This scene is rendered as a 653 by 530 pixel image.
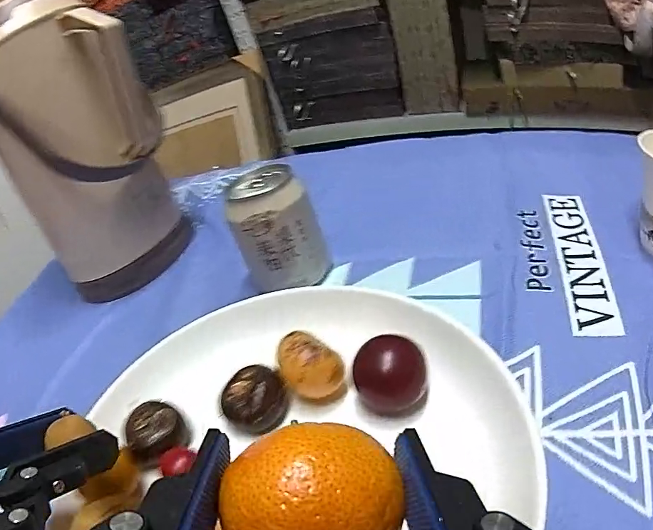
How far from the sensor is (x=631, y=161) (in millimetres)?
380

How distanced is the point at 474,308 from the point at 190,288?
251 mm

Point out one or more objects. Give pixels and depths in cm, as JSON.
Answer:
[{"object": "white plate", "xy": [502, 434], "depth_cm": 17.7}, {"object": "drink can", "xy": [278, 238], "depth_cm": 31.2}, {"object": "beige thermos", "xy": [75, 149], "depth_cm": 34.3}, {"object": "orange mandarin", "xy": [311, 505], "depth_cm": 8.4}, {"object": "dark red plum", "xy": [390, 373], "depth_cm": 20.8}]

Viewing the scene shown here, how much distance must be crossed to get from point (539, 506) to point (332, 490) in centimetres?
10.4

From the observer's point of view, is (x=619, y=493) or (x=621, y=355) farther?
(x=621, y=355)

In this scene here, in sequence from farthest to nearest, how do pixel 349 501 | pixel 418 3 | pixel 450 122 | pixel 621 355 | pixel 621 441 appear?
1. pixel 450 122
2. pixel 418 3
3. pixel 621 355
4. pixel 621 441
5. pixel 349 501

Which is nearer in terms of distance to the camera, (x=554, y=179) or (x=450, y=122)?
(x=554, y=179)

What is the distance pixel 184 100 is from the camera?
129.6 cm

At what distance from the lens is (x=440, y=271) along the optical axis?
31.8 cm

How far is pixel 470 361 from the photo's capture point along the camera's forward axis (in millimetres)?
210

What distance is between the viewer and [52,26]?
0.30 metres

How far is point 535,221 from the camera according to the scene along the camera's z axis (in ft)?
1.10

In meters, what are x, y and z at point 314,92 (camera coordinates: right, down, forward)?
(-0.032, -0.541, 1.298)

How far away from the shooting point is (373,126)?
4.262ft

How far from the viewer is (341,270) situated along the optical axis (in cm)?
35.4

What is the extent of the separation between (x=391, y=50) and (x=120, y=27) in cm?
99.0

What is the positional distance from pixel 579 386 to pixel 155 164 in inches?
17.07

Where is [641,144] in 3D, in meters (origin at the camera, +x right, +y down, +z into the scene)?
(0.227, -0.098, 0.250)
